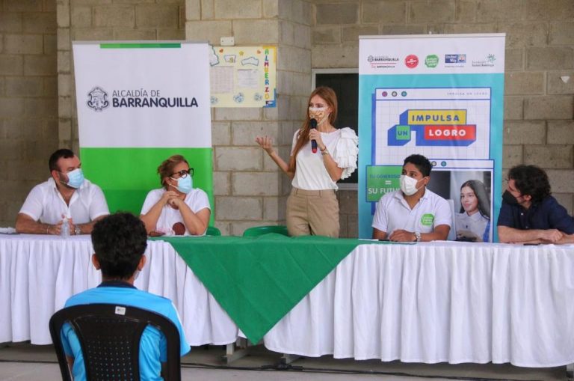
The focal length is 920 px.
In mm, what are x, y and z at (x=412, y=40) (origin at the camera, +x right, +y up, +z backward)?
(862, 1035, -6340)

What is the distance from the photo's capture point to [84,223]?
5953 mm

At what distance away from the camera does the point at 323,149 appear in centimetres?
589

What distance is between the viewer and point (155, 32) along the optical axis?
8.30 metres

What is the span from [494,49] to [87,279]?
122 inches

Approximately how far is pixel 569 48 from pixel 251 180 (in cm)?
284

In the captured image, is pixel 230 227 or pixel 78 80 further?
pixel 230 227

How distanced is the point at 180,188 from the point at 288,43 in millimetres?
2203

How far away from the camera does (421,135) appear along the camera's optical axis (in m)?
6.38

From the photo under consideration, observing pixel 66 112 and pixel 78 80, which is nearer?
pixel 78 80

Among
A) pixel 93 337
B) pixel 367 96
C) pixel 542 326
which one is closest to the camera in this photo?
pixel 93 337

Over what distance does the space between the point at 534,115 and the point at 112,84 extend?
3526mm

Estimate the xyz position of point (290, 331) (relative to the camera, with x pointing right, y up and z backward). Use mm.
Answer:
(19, -783, -5102)

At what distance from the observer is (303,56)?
25.8 ft

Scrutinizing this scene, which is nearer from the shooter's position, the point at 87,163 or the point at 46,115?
the point at 87,163

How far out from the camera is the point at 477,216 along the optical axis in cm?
628

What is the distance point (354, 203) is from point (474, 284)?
128 inches

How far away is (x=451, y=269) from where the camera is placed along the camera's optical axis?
489 cm

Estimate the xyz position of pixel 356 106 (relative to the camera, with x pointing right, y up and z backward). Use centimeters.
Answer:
(61, 73, -804)

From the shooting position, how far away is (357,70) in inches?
316

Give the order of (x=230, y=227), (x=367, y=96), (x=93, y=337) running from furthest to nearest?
(x=230, y=227), (x=367, y=96), (x=93, y=337)

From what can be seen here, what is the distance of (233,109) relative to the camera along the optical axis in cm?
744

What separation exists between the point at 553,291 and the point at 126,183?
3.05 meters
